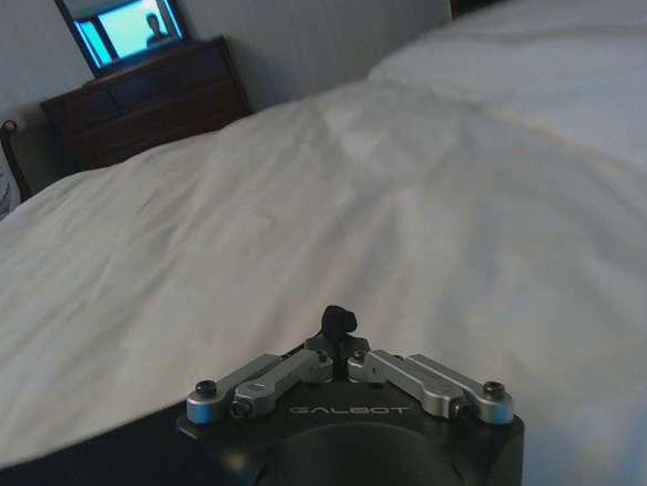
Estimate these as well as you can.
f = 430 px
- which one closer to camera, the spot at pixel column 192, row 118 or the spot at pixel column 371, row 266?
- The spot at pixel column 371, row 266
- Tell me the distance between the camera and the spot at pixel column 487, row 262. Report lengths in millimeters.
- 350 mm
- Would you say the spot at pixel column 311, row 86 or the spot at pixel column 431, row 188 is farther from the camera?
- The spot at pixel column 311, row 86
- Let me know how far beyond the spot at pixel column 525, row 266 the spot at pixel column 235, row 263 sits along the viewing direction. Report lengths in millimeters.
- 139 mm
